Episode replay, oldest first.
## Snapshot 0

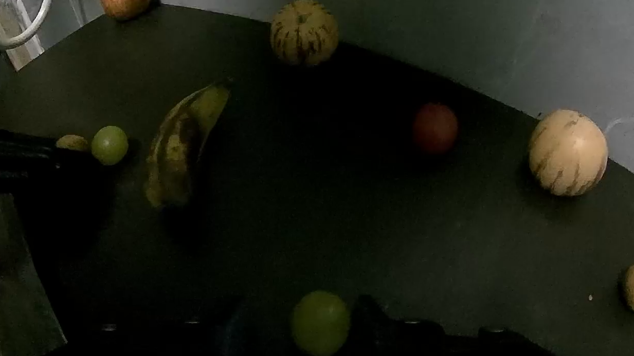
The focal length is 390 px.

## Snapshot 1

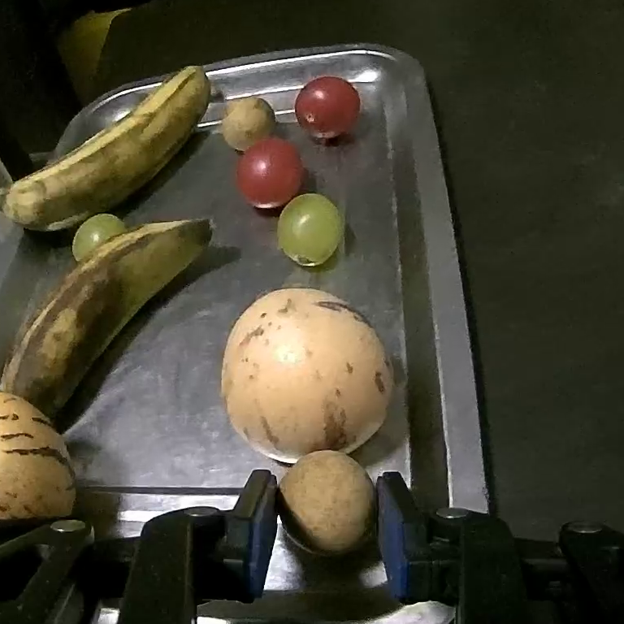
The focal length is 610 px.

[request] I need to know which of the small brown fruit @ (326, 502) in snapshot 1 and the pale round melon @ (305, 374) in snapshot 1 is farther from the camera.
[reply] Probably the pale round melon.
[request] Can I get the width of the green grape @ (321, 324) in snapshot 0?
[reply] It measures about 0.025 m.
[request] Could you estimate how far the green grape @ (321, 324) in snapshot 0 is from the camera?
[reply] The camera is 0.152 m from the green grape @ (321, 324) in snapshot 0.
